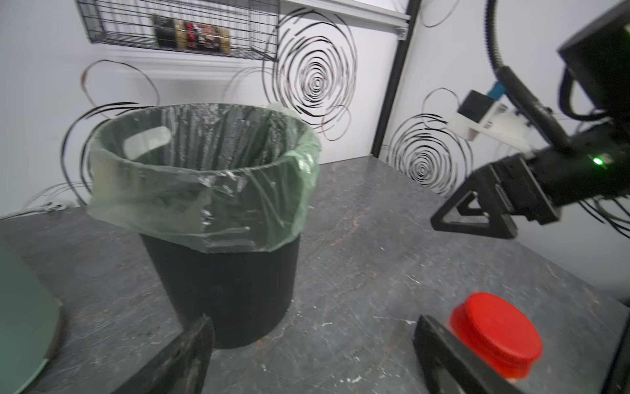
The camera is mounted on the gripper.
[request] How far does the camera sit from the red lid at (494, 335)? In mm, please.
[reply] 209 mm
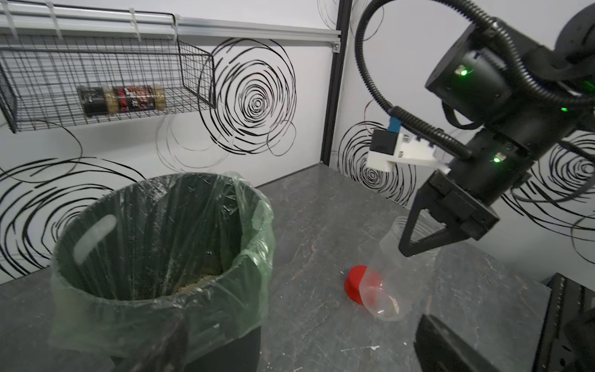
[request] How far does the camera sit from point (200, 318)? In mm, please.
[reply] 205 mm
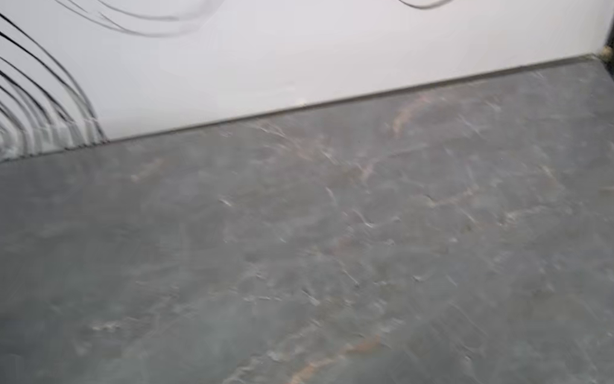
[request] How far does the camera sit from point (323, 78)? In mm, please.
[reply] 500 mm
